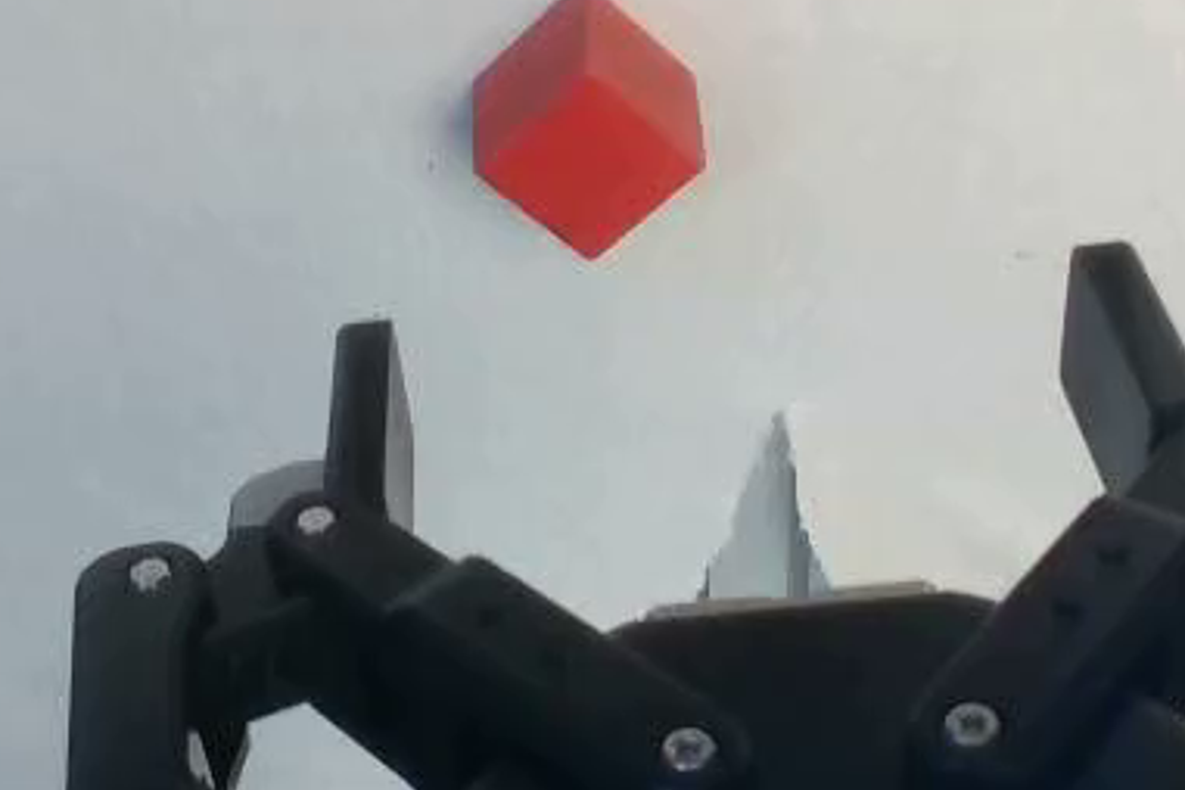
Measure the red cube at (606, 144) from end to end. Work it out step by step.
True size ≈ 6.7 cm
Edge pixels: (509, 47), (663, 201)
Size in the image = √((663 - 509)² + (201 - 47)²) = 218 px
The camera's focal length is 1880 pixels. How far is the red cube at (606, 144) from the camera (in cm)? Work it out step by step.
Distance = focal length × true size / size in the image = 1880 × 6.7 / 218 = 57.8 cm
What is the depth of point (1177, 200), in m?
0.62
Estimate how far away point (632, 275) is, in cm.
64.6
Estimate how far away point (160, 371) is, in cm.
68.2
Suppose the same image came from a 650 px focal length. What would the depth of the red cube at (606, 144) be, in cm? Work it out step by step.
Distance = focal length × true size / size in the image = 650 × 6.7 / 218 = 20.0 cm
